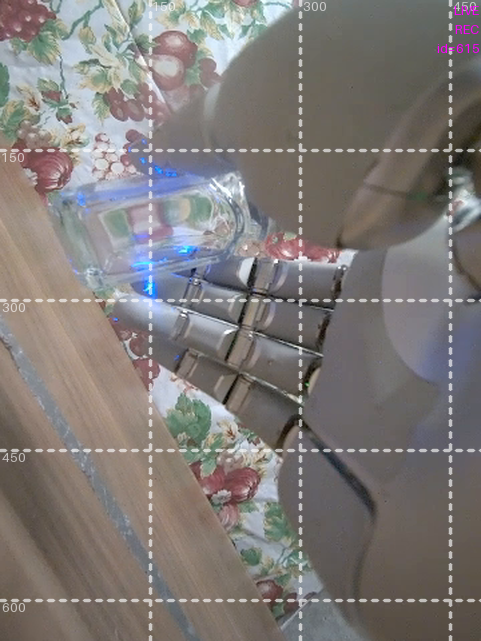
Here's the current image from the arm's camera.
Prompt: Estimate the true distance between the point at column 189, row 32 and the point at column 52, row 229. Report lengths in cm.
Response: 35.9

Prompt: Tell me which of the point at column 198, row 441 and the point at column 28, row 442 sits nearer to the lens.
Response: point at column 28, row 442

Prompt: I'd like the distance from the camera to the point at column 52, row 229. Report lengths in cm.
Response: 42.1

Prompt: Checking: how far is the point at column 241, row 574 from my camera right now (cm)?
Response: 49.4

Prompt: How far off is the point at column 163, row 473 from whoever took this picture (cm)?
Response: 38.2

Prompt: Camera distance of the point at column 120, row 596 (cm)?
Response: 20.5

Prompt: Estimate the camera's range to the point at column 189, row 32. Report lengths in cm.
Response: 42.3

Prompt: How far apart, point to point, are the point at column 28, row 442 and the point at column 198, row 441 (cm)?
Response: 36.2

